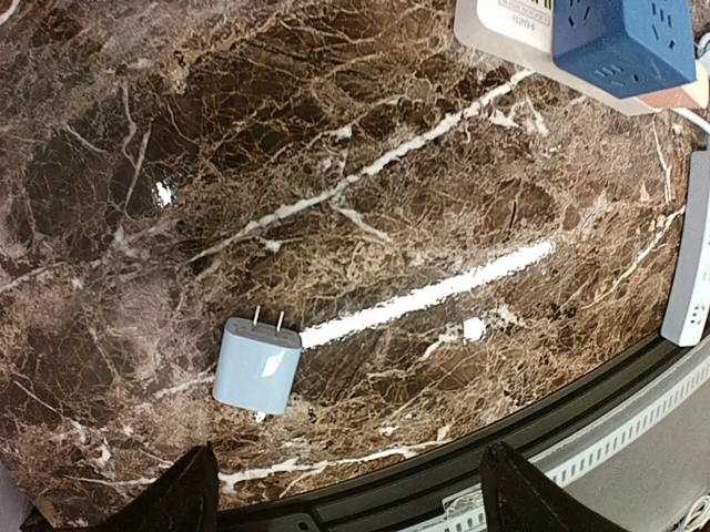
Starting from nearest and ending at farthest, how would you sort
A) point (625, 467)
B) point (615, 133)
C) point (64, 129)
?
point (64, 129) < point (615, 133) < point (625, 467)

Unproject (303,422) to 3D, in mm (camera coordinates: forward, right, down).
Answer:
(228, -27, 99)

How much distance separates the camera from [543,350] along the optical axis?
0.24 meters

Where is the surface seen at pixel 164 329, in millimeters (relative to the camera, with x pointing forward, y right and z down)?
(204, -105, 36)

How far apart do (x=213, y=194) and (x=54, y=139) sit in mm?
110

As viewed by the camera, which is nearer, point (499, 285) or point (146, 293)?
point (146, 293)

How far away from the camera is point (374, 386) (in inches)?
9.00

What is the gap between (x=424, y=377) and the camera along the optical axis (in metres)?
0.23

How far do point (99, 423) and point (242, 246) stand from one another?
0.545 ft

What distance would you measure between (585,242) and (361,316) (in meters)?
0.17

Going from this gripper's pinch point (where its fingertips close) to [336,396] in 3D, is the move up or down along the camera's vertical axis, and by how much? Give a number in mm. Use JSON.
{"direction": "down", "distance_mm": 26}

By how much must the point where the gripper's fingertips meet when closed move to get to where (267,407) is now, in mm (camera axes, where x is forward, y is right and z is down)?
(100, -44, 21)

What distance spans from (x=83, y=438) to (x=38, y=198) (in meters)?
0.17

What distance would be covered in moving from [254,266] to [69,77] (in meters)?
0.16

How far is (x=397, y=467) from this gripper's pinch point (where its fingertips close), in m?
0.18

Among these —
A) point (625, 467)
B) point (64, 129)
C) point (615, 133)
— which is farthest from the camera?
point (625, 467)

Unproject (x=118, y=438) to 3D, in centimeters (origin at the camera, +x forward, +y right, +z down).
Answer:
(21.4, -15.8, 11.9)

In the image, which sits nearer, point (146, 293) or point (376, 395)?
point (146, 293)

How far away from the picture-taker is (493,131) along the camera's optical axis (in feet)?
0.67

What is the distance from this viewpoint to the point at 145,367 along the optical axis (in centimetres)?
20.6

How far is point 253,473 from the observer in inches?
9.14

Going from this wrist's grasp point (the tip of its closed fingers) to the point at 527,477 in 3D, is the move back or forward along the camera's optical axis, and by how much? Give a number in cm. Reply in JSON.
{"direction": "back", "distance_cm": 2.4}

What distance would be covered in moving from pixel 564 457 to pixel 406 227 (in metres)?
0.26

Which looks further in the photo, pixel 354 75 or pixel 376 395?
pixel 376 395

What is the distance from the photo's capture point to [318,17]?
0.584 ft

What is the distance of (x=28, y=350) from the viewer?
0.19 metres

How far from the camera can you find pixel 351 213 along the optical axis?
20.4cm
